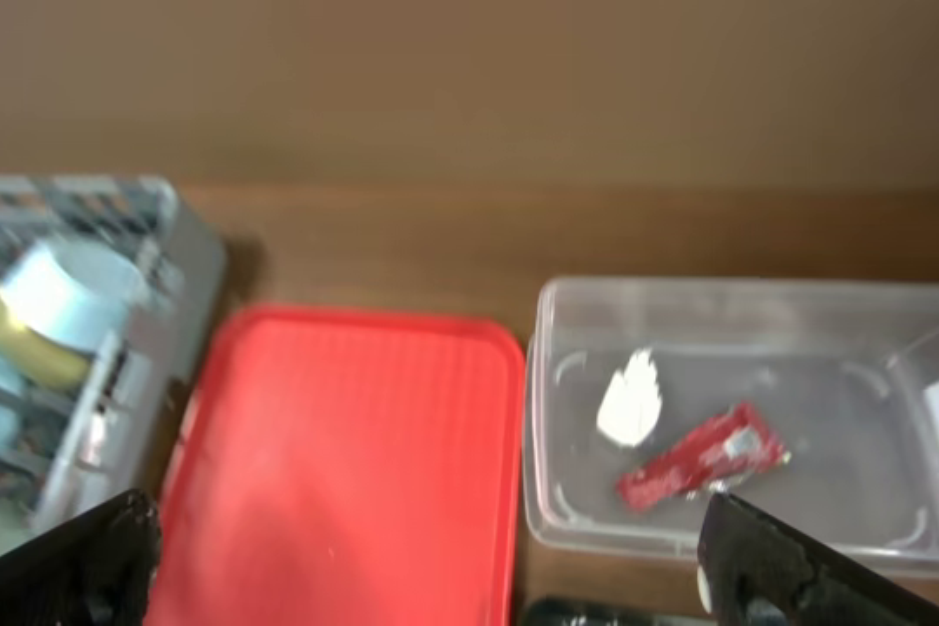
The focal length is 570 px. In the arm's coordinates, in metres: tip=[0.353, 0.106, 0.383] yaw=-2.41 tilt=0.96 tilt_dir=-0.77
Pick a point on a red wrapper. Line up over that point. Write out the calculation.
Red wrapper: at (731, 446)
Spot straight below the gripper: (477, 610)
Offset right in the image ~ 0.204 m
Offset up in the image ~ 0.115 m
Image right, in the arm's axes = (cos(yaw), sin(yaw)) = (cos(-2.41), sin(-2.41)) = (-0.744, -0.668)
Image up, in the arm's axes = (-sin(yaw), cos(yaw)) = (0.668, -0.744)
Move = offset right * image right + offset up * image up = 0.204 * (-0.744, -0.668) + 0.115 * (0.668, -0.744) = (-0.075, -0.222) m
Goal = tip + move = (0.353, 0.106) + (-0.075, -0.222) = (0.278, -0.116) m
Distance to move = sqrt((-0.075)**2 + (-0.222)**2) = 0.234 m
Lined up to begin with (within 0.02 m)? 0.234 >= 0.02, so no
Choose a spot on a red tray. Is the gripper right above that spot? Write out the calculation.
Red tray: at (339, 515)
Spot straight below the gripper: (477, 610)
Offset right in the image ~ -0.113 m
Offset up in the image ~ 0.070 m
Image right, in the arm's axes = (cos(yaw), sin(yaw)) = (cos(-2.41), sin(-2.41)) = (-0.744, -0.668)
Image up, in the arm's axes = (-sin(yaw), cos(yaw)) = (0.668, -0.744)
Move = offset right * image right + offset up * image up = -0.113 * (-0.744, -0.668) + 0.070 * (0.668, -0.744) = (0.131, 0.023) m
Goal = tip + move = (0.353, 0.106) + (0.131, 0.023) = (0.484, 0.129) m
Distance to move = sqrt(0.131**2 + 0.023**2) = 0.133 m
Lined up (within 0.02 m)? 0.133 >= 0.02, so no
